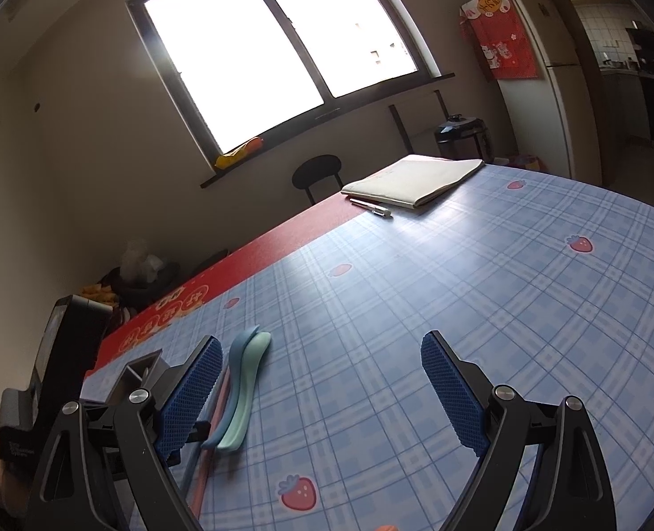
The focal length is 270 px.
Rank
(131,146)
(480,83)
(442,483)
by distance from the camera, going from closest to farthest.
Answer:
(442,483) → (131,146) → (480,83)

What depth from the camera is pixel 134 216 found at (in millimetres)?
1133

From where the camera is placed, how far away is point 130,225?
1141mm

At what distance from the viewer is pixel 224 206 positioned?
1.25 metres

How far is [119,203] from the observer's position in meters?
1.09

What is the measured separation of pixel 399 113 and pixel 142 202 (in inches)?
55.86

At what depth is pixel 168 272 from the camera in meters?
1.10

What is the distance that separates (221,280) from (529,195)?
535 mm

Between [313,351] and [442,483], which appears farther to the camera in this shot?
[313,351]

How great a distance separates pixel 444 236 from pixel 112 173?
148.9 cm

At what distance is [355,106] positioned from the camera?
1.23m

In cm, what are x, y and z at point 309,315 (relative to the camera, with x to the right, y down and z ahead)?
(-1.9, 5.3, 28.5)

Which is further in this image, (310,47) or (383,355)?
(310,47)

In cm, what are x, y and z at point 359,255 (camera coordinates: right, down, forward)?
(4.0, -1.2, 34.3)

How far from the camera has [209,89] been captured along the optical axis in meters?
1.15

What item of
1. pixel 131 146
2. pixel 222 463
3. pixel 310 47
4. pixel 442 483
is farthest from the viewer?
pixel 310 47

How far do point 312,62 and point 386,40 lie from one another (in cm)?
52.7

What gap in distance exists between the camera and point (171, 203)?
117.4 centimetres

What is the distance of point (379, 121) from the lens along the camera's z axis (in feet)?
4.22

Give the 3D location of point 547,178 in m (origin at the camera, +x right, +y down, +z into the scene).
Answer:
(0.299, -0.117, 0.269)

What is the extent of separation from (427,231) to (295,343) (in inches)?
7.82

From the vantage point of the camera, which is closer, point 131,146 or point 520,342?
point 520,342

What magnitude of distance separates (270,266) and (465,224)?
11.83 inches
